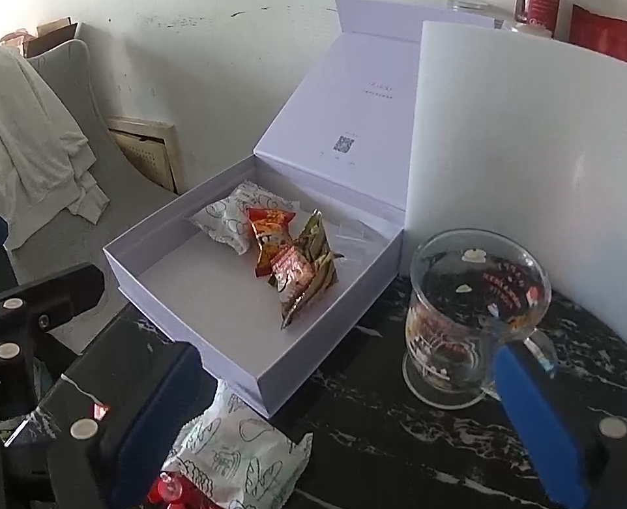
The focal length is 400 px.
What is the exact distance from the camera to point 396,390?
12.19 inches

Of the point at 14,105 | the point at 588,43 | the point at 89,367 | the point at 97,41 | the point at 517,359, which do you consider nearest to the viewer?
the point at 517,359

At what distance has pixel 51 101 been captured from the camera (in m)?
0.759

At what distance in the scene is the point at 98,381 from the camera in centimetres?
32.0

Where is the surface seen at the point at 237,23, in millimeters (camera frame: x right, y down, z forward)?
(-155, -439, 672)

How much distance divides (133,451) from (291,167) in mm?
411

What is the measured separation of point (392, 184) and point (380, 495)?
289 mm

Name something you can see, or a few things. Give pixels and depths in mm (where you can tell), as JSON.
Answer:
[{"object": "white board", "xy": [579, 198], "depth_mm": 294}, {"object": "open white gift box", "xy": [156, 296]}, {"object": "white bread packet", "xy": [240, 459], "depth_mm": 233}, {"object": "glass mug", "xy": [475, 315]}]

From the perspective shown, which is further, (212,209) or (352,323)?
(212,209)

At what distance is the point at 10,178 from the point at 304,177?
2.228 feet

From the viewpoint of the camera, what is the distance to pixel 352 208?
431mm

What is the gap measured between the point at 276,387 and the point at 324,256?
0.118 metres

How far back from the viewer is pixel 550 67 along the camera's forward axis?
0.242m

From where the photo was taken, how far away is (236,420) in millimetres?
251

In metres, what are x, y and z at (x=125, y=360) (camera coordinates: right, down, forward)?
(-0.178, 0.100, 0.340)

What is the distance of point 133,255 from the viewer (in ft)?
1.301

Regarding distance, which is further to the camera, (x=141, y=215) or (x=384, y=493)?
(x=141, y=215)

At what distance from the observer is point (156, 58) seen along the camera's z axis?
0.823 meters
